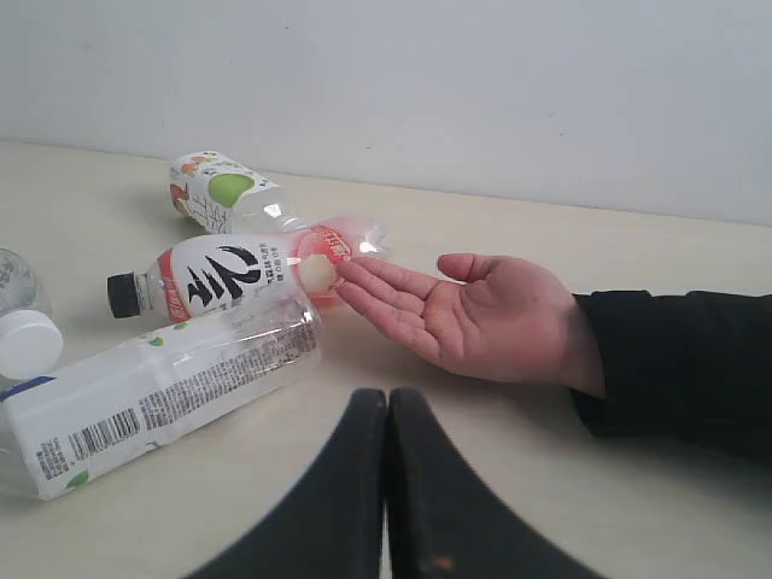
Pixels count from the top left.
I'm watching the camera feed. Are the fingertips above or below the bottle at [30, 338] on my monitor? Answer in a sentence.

In the image, the fingertips are below the bottle at [30, 338].

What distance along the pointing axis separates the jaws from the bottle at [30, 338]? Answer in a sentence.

For the fingertips to be even with the bottle at [30, 338], the arm must advance 184 millimeters.

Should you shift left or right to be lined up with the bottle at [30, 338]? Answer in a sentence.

Horizontally, the bottle at [30, 338] is offset from the gripper to the left.

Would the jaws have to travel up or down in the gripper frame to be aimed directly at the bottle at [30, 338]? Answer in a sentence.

In the gripper's own frame, the vertical direction toward the bottle at [30, 338] is down.

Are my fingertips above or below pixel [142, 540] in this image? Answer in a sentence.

In the image, the fingertips are above pixel [142, 540].

